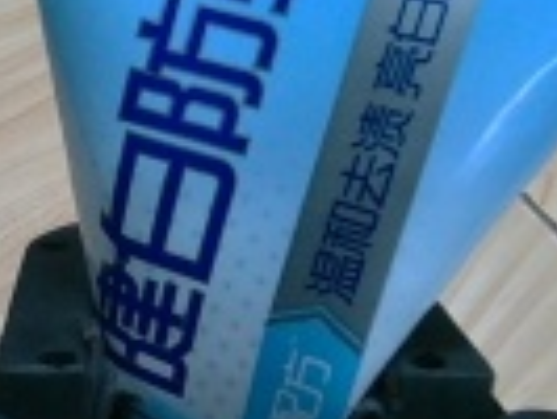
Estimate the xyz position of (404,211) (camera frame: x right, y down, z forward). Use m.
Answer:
(0.010, 0.000, 0.079)

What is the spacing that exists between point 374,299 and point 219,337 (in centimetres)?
1.4

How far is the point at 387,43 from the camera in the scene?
0.077 meters

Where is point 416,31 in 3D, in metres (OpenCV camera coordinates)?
(0.011, -0.014, 0.076)

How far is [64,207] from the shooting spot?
27.5cm

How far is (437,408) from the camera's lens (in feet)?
0.270

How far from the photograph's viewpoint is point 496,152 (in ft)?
0.259

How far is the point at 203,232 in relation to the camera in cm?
8.1

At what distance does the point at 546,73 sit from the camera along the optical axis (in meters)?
0.077

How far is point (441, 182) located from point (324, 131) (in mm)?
10

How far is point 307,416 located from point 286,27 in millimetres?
34

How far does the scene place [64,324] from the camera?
0.273 feet

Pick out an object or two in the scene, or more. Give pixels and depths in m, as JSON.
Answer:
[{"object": "toothpaste tube", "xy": [316, 60], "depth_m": 0.077}]

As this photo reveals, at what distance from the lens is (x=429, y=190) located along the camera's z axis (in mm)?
79

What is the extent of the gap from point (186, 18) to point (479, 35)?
0.023 m
